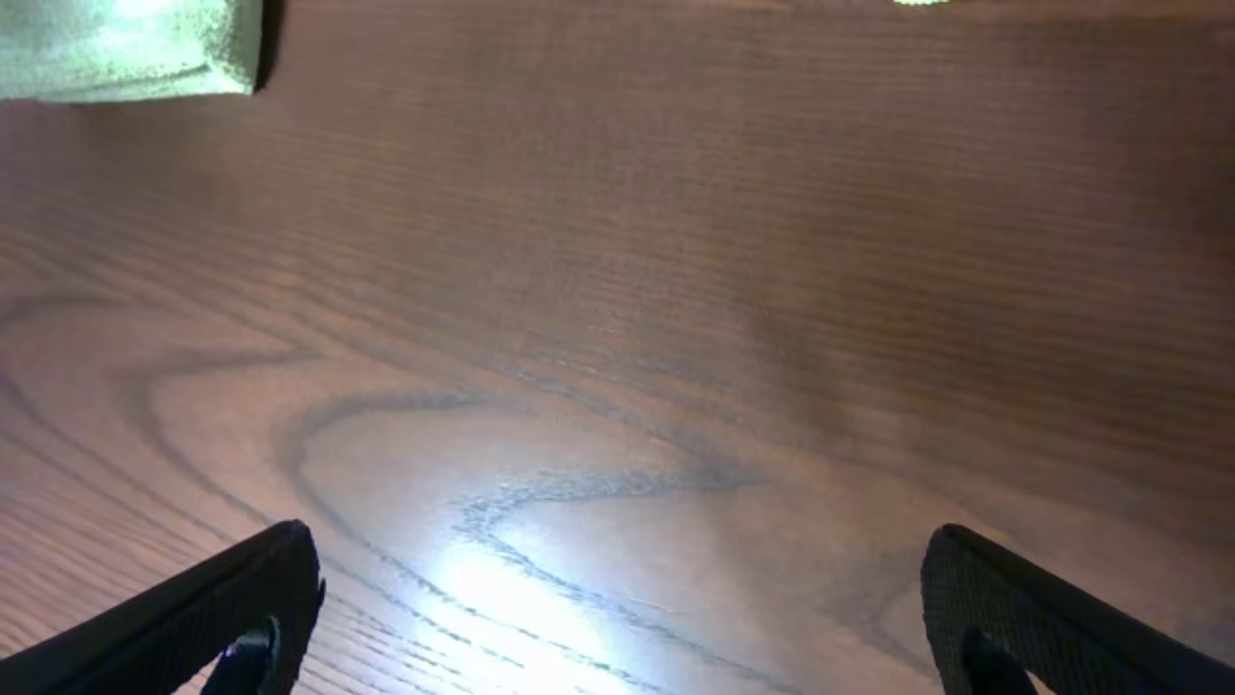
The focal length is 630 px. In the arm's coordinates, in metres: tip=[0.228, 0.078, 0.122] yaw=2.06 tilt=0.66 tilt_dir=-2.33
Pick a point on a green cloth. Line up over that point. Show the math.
Green cloth: pixel (87, 49)
Going straight down, the gripper lands at: (704, 513)
Error right in the image ≈ -0.281 m
Error up in the image ≈ 0.210 m
Image right, in the arm's axes = (cos(yaw), sin(yaw)) = (cos(2.06), sin(2.06)) = (-0.470, 0.883)
Image up, in the arm's axes = (-sin(yaw), cos(yaw)) = (-0.883, -0.470)
Move = error right × image right + error up × image up = -0.281 × (-0.470, 0.883) + 0.210 × (-0.883, -0.470) = (-0.053, -0.347) m
Target = tip + move = (0.228, 0.078) + (-0.053, -0.347) = (0.175, -0.269) m
Distance to move = √((-0.053)² + (-0.347)²) = 0.351 m
Lined up already (within 0.02 m)? 0.351 ≥ 0.02, so no
